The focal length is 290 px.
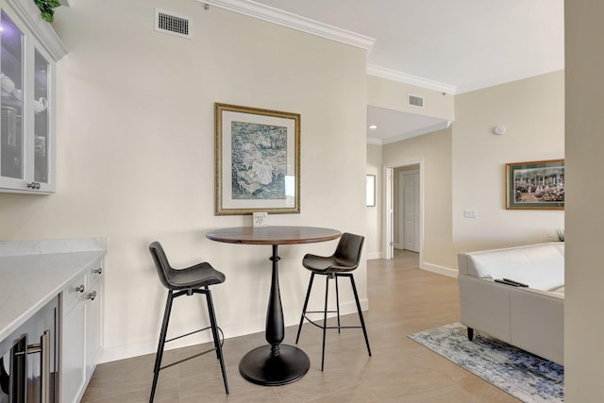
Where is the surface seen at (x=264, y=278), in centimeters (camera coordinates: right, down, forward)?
(-35, 72, 267)

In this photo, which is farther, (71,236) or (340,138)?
(340,138)

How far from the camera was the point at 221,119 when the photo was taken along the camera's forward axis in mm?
2482

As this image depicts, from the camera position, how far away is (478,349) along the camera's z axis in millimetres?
2355

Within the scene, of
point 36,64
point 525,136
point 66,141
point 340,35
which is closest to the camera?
point 36,64

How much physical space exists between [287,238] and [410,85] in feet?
11.3

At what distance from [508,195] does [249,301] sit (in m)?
3.86

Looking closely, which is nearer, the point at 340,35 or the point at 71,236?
the point at 71,236

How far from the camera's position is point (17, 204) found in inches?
75.9

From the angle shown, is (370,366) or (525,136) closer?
(370,366)

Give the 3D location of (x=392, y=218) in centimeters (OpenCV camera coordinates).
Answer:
(191, 36, 607)

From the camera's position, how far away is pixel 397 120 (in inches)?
176

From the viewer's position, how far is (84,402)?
1.73 meters

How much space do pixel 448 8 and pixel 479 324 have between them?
9.29ft

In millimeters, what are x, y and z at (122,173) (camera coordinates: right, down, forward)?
(-1371, -216, 2178)

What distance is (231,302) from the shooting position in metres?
2.54

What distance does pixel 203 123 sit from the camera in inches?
95.8

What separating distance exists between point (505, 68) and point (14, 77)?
4.98 m

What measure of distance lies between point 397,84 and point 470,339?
128 inches

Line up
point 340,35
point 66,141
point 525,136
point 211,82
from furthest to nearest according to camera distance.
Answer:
point 525,136
point 340,35
point 211,82
point 66,141

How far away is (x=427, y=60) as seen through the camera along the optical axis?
3.63 m

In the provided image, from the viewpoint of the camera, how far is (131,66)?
2.21 meters

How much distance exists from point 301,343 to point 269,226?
1.05m
